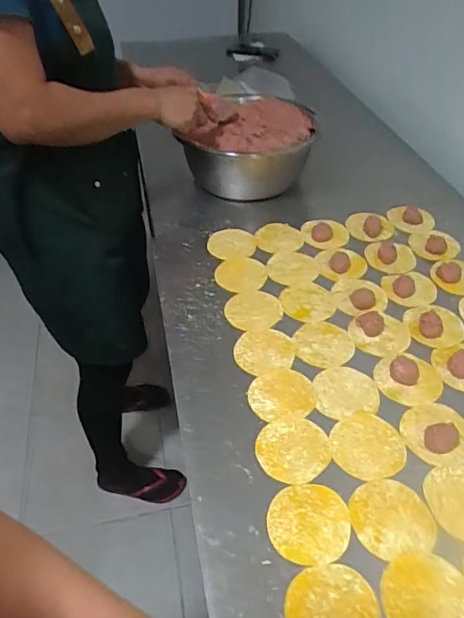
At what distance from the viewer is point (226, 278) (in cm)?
76.1

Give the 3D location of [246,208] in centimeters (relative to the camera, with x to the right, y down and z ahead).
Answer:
(2.8, -18.8, 92.2)

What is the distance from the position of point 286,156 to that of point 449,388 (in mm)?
485

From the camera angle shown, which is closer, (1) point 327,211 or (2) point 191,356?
(2) point 191,356

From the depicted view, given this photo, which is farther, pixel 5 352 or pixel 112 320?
pixel 5 352

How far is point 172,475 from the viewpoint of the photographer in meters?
1.318

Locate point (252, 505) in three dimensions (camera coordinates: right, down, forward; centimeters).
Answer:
(2.2, 20.6, 51.4)

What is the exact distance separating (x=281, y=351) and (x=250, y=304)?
9.8cm

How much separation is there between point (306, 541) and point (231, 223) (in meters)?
0.566

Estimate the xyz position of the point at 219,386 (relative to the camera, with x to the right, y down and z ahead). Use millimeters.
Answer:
(-17, 99, 624)

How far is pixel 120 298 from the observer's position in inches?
37.18

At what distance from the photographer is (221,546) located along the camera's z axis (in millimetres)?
487

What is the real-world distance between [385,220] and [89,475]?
106.9 cm

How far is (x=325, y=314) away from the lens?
0.717m

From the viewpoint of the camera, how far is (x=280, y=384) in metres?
0.624

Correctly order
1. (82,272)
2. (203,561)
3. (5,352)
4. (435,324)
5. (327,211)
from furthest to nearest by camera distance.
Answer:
1. (5,352)
2. (327,211)
3. (82,272)
4. (435,324)
5. (203,561)

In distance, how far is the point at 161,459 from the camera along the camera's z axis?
1396 millimetres

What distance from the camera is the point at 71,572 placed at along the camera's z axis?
332 mm

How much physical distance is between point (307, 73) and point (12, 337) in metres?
1.676

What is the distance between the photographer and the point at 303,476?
0.537 meters

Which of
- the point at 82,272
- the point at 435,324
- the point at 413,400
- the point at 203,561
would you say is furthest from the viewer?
the point at 82,272

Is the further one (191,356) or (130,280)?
(130,280)

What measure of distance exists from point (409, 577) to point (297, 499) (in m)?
0.124
